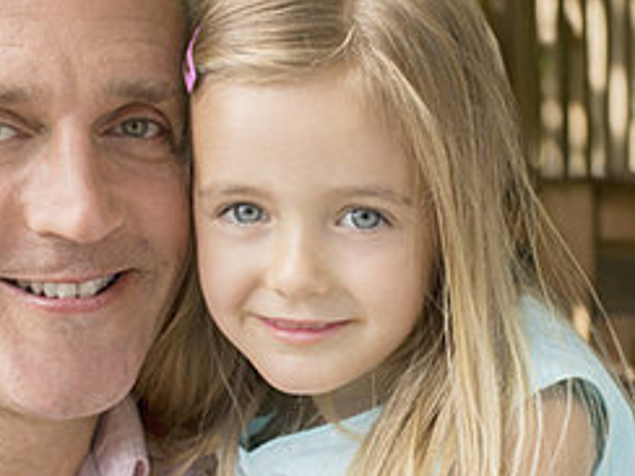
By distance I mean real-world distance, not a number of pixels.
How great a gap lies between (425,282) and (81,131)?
0.38 metres

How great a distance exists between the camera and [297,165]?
147 cm

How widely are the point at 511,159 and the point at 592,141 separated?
3.97 m

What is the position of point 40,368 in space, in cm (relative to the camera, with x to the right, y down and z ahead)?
(-27, 13, 147)

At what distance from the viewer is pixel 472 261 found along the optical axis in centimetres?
150

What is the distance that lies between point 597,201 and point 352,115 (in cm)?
384

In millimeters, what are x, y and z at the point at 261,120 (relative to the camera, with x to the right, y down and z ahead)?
(-56, -117, 1474)

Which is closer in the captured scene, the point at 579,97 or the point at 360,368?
the point at 360,368

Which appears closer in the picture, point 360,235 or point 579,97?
point 360,235

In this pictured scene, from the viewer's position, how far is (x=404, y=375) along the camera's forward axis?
1.55 meters

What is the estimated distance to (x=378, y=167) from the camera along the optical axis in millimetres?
1474

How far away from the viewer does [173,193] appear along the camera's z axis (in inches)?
61.4

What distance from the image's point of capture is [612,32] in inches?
225

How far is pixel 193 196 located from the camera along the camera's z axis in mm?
1566

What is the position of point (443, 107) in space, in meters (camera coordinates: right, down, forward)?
(0.13, -0.13, 1.51)

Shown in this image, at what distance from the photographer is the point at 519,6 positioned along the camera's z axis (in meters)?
4.17

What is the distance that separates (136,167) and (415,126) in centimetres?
30

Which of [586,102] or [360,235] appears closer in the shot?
[360,235]

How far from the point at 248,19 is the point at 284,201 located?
7.7 inches

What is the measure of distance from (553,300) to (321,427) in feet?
0.98

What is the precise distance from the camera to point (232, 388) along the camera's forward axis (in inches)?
67.4
